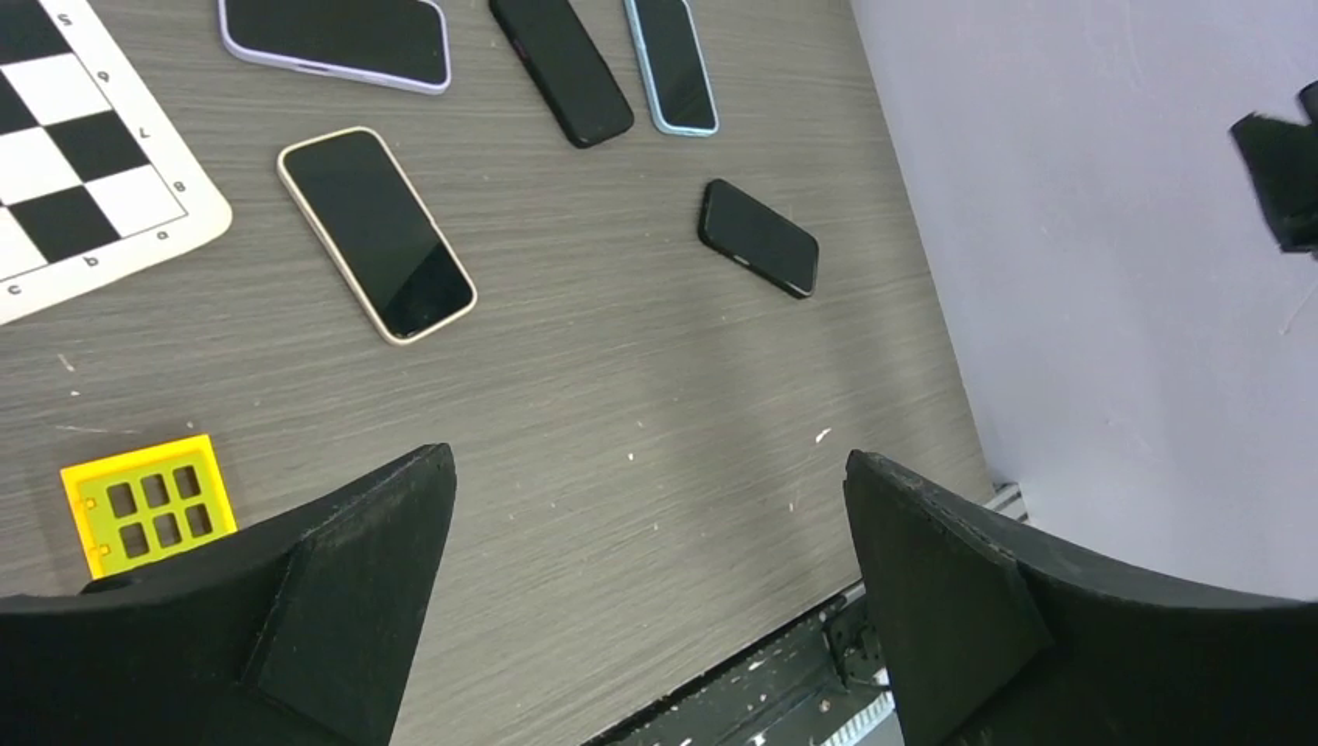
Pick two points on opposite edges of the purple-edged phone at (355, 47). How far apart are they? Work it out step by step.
Actual size ≈ 15.3 cm
Endpoints: (226, 47), (448, 47)
Size in the image = 448 − 226 = 222 px
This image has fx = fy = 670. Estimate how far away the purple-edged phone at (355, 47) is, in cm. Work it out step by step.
Distance from the camera = focal length × actual size ÷ size in the image = 670 × 15.3 ÷ 222 = 46.2 cm
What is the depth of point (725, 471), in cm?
61.6
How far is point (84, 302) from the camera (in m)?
0.378
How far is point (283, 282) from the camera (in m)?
0.438
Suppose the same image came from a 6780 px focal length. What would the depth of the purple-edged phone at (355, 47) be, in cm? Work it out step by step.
Distance from the camera = focal length × actual size ÷ size in the image = 6780 × 15.3 ÷ 222 = 467.3 cm
